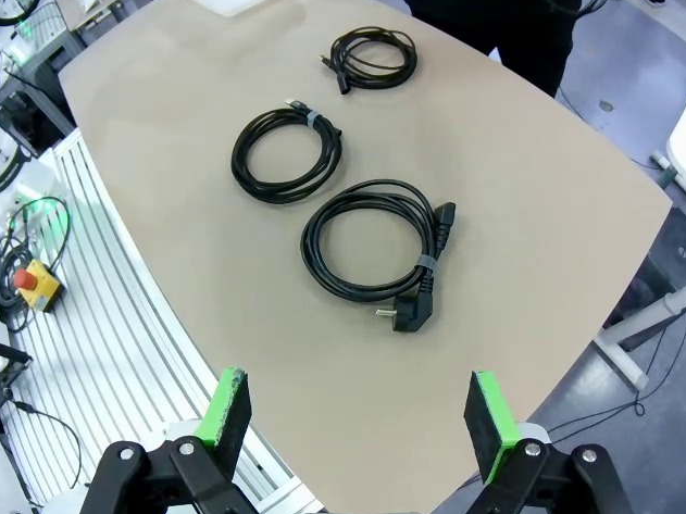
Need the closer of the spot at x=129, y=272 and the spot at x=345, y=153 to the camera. spot at x=345, y=153
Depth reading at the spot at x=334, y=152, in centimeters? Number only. 48.1
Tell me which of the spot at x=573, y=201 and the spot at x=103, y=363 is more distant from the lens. spot at x=103, y=363
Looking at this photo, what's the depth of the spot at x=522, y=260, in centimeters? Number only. 41.6
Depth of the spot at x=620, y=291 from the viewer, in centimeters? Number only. 38.4
